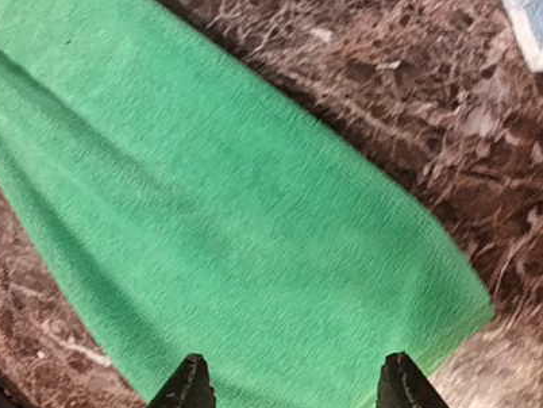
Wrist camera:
Quick one: lateral offset from the jaws to the green towel at x=193, y=211 (centimetres)? -> My estimate is 4.2cm left.
Say the depth of the green towel at x=193, y=211. (Unit: centimetres) -> Maybe 18.5cm.
